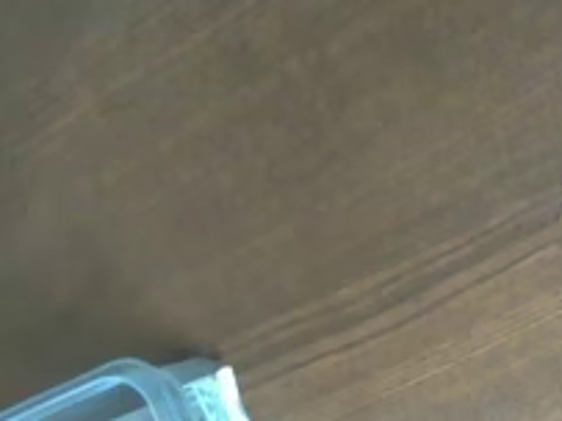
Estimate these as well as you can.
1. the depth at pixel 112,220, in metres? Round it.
Maybe 0.49 m.
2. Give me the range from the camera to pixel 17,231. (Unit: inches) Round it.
It's about 20 in away.
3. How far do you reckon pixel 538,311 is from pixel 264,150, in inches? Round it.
Approximately 6 in.
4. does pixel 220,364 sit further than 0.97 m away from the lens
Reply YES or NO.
NO
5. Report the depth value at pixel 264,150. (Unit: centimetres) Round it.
Depth: 46 cm.
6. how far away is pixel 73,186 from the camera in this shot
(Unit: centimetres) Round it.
Approximately 50 cm.
